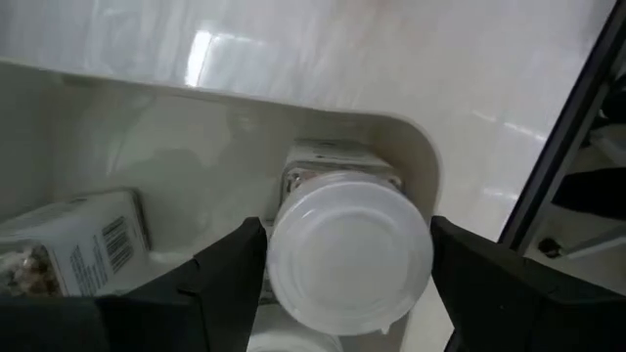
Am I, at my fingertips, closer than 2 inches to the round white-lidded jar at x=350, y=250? yes
